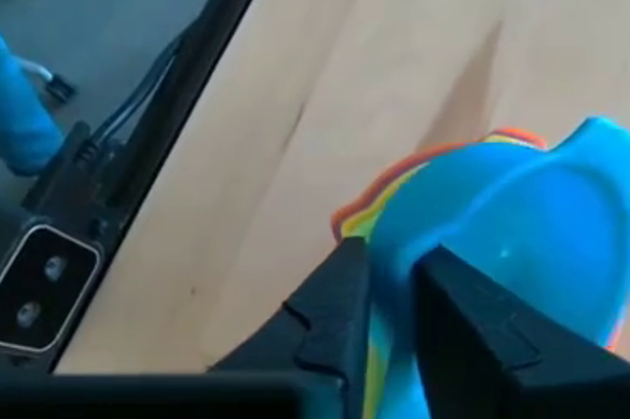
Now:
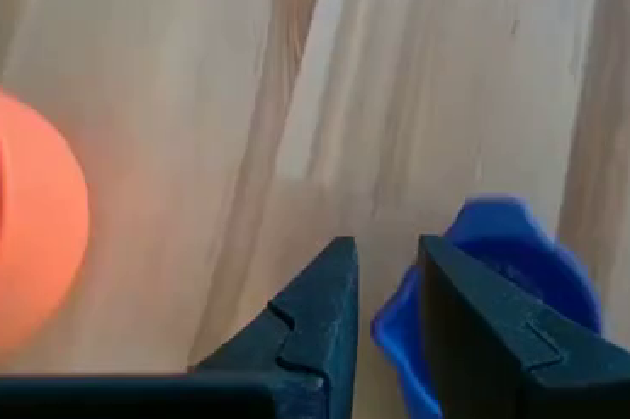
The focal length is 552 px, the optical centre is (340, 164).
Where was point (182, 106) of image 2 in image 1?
hidden
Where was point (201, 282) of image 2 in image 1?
out of view
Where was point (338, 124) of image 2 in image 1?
out of view
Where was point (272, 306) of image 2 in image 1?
on the gripper
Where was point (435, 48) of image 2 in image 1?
out of view
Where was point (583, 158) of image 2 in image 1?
out of view
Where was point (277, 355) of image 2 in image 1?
on the gripper
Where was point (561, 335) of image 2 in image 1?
on the gripper
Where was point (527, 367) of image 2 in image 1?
on the gripper
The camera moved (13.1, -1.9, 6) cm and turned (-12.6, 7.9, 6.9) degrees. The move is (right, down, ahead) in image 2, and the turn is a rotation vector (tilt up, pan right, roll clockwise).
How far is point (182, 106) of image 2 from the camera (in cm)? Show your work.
Match in image 1: hidden, so can't triangulate
Depth: about 17.4 cm
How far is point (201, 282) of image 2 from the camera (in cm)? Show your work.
Match in image 1: out of view, so can't triangulate
Depth: about 16.4 cm
